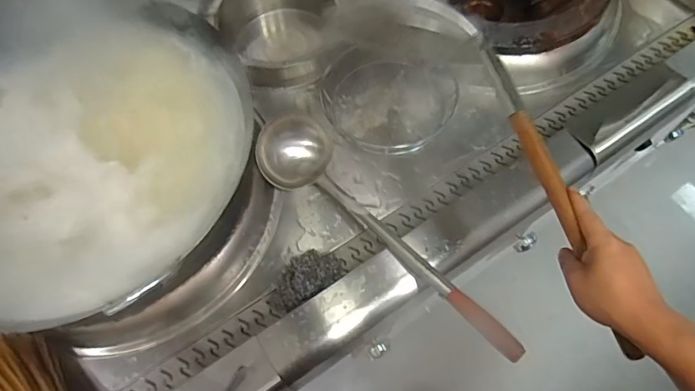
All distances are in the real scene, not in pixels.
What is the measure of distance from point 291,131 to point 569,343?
1099 mm

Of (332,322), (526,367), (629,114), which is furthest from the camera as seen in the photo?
(526,367)

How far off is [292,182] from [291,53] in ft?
1.273

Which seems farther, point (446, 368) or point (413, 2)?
point (446, 368)

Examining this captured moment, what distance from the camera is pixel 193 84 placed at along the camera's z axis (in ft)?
2.347

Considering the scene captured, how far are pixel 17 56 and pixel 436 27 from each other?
611mm

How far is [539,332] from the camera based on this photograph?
1405 millimetres

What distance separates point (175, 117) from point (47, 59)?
210mm

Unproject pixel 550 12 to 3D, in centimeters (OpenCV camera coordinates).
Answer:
(44.3, -40.1, 102.3)

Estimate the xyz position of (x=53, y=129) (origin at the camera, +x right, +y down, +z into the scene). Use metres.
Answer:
(-0.439, -0.098, 0.698)

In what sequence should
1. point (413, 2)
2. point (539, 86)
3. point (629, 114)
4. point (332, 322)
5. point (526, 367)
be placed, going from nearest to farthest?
1. point (413, 2)
2. point (332, 322)
3. point (629, 114)
4. point (539, 86)
5. point (526, 367)

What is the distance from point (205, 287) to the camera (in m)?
0.732

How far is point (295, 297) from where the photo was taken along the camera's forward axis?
71.4 cm

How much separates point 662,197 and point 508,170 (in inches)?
49.70

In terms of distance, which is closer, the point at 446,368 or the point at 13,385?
the point at 13,385

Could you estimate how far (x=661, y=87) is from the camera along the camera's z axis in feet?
2.622

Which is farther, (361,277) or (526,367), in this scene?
(526,367)

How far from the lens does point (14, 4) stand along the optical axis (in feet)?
2.124

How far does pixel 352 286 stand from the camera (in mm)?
695

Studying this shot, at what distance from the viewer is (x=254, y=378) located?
0.643 meters

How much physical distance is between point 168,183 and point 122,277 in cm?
13.9

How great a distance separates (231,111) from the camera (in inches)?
27.12

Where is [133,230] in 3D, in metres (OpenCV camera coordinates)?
(-0.282, 0.046, 0.616)
